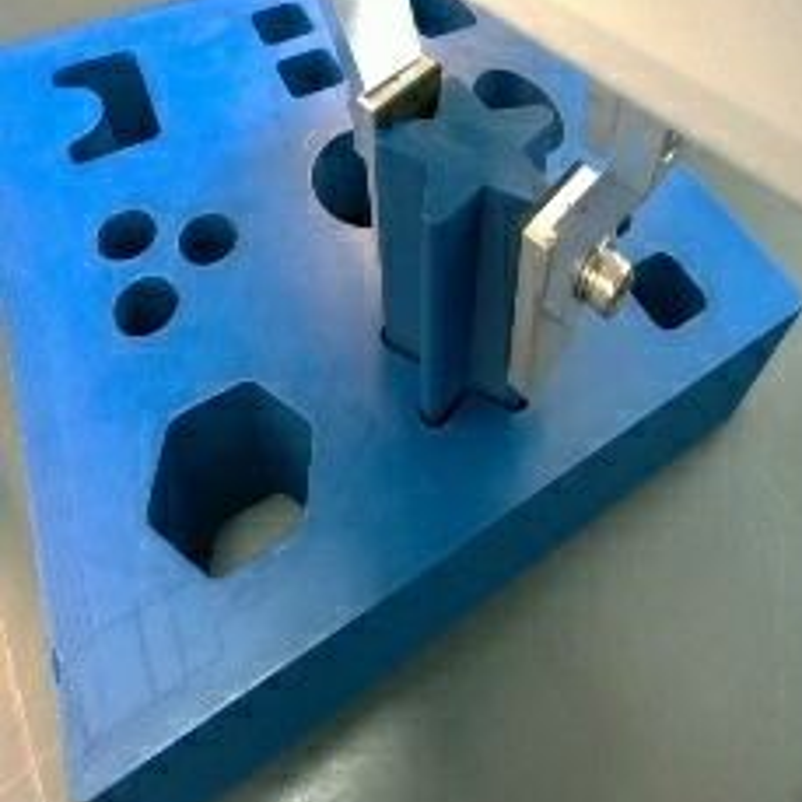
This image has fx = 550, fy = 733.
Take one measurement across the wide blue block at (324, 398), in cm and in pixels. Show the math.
Real size ≈ 23.8 cm
Opposite edges: (52, 35), (476, 601)
Size in pixels = √((476 - 52)² + (601 - 35)²) = 707 px
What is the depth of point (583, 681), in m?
0.176
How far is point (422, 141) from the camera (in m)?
0.119
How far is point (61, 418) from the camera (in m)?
0.148
